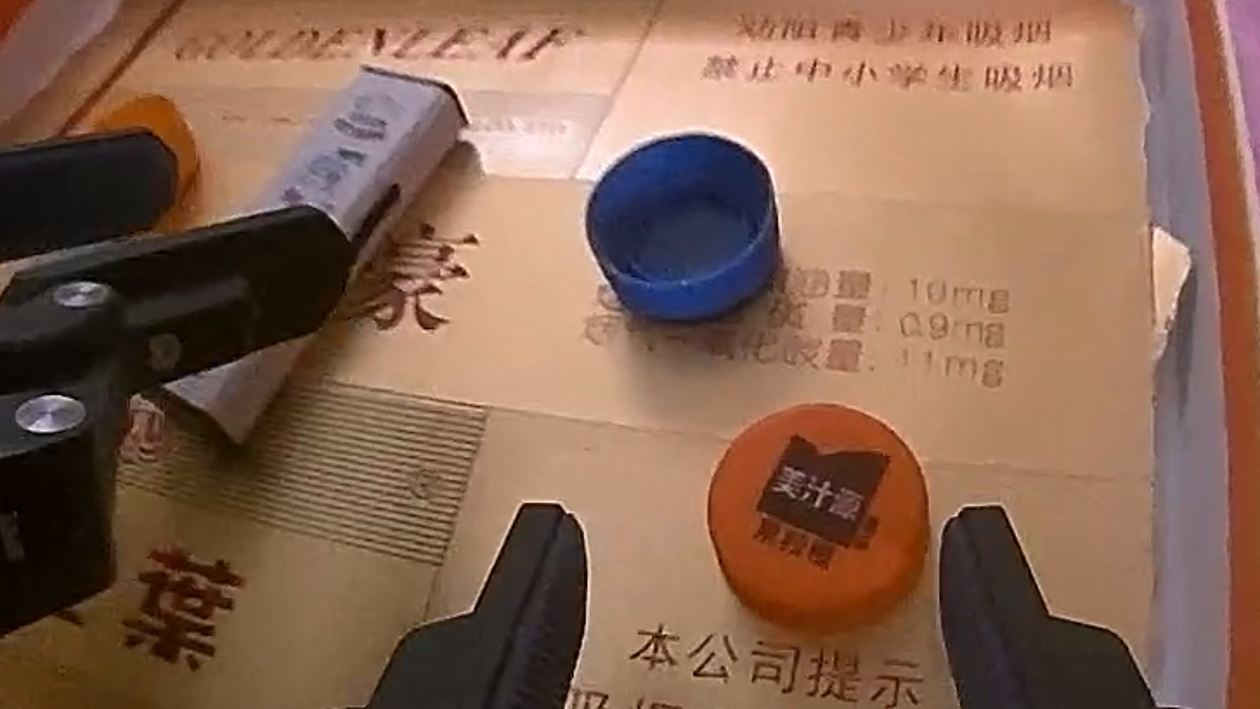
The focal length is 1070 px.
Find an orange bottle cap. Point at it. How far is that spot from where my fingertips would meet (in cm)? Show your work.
Where the fingertips would meet: pixel (781, 551), depth ≈ 12.9 cm
Orange bottle cap: pixel (813, 505), depth ≈ 13.7 cm
Ahead = object depth − fingertip depth = 13.7 − 12.9 = 0.8 cm
Right of the fingertips ≈ 0.4 cm
Down from the fingertips ≈ -0.4 cm
Distance = √(ahead² + right² + down²) = √(0.8² + 0.4² + (-0.4)²) = 1.0 cm
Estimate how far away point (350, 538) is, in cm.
15.4
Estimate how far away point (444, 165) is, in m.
0.200
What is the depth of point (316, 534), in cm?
15.5
